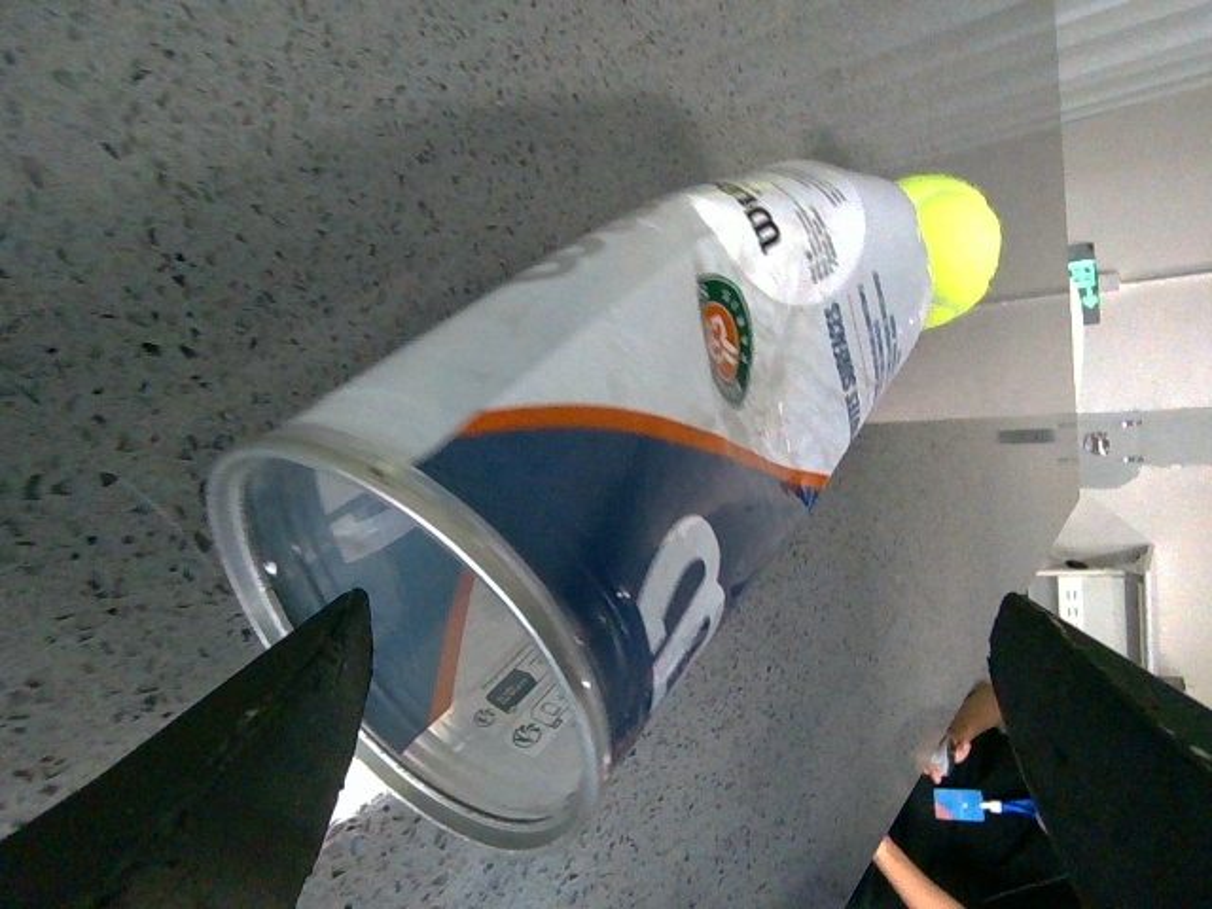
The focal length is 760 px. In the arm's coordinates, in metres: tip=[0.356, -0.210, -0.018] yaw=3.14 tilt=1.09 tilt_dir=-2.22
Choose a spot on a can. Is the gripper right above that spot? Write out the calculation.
Can: pixel (553, 487)
Where the gripper would land: (619, 626)
Gap right in the image ≈ -0.011 m
Gap up in the image ≈ 0.019 m
Image right, in the arm's axes = (cos(yaw), sin(yaw)) = (cos(3.14), sin(3.14)) = (-1.000, 0.002)
Image up, in the arm's axes = (-sin(yaw), cos(yaw)) = (-0.002, -1.000)
Move = gap right × image right + gap up × image up = -0.011 × (-1.000, 0.002) + 0.019 × (-0.002, -1.000) = (0.011, -0.019) m
New position = tip + move = (0.356, -0.210) + (0.011, -0.019) = (0.367, -0.229) m
Length of the move = √(0.011² + (-0.019)²) = 0.022 m
Lined up (within 0.02 m)? 0.022 ≥ 0.02, so no
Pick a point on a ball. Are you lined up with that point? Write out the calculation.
Ball: pixel (957, 222)
Where the gripper would land: (619, 626)
Gap right in the image ≈ 0.215 m
Gap up in the image ≈ 0.173 m
Image right, in the arm's axes = (cos(yaw), sin(yaw)) = (cos(3.14), sin(3.14)) = (-1.000, 0.002)
Image up, in the arm's axes = (-sin(yaw), cos(yaw)) = (-0.002, -1.000)
Move = gap right × image right + gap up × image up = 0.215 × (-1.000, 0.002) + 0.173 × (-0.002, -1.000) = (-0.215, -0.173) m
New position = tip + move = (0.356, -0.210) + (-0.215, -0.173) = (0.141, -0.383) m
Length of the move = √((-0.215)² + (-0.173)²) = 0.276 m
Lined up (within 0.02 m)? 0.276 ≥ 0.02, so no
